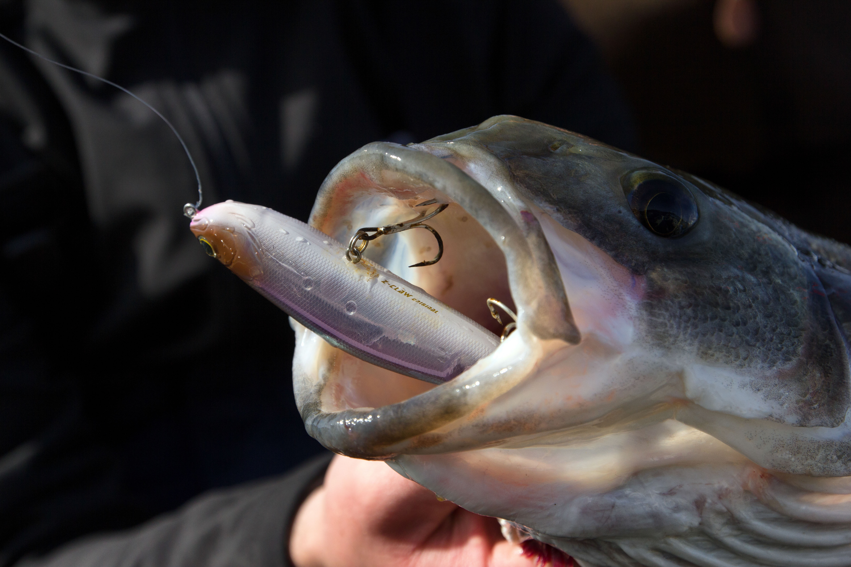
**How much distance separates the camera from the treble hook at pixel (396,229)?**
I'd estimate 26.0 cm.

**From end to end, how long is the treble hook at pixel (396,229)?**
I'd say 3.7 cm.

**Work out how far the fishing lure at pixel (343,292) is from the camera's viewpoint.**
25.2 cm.

